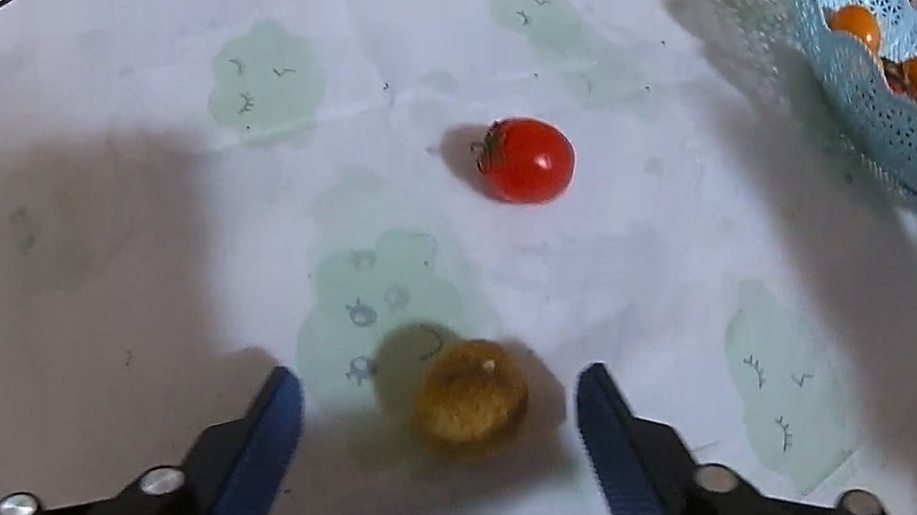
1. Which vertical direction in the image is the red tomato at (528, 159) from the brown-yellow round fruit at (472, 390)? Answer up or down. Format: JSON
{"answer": "up"}
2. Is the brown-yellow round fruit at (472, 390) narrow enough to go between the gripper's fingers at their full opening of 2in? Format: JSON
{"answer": true}
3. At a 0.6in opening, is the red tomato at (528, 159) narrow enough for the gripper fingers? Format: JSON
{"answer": false}
